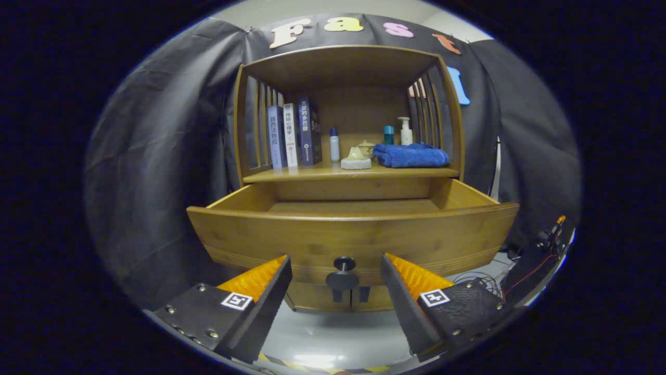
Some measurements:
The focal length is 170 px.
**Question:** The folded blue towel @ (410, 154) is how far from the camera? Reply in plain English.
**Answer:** The folded blue towel @ (410, 154) appears at a camera distance of 37.1cm.

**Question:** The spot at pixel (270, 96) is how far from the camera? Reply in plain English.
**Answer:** The spot at pixel (270, 96) appears at a camera distance of 47.1cm.

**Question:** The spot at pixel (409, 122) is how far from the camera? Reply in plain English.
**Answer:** The spot at pixel (409, 122) appears at a camera distance of 58.5cm.

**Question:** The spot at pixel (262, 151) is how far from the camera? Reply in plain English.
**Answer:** The spot at pixel (262, 151) appears at a camera distance of 48.7cm.

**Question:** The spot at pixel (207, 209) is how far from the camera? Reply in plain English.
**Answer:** The spot at pixel (207, 209) appears at a camera distance of 20.4cm.

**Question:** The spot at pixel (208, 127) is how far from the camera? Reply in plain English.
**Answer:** The spot at pixel (208, 127) appears at a camera distance of 55.2cm.

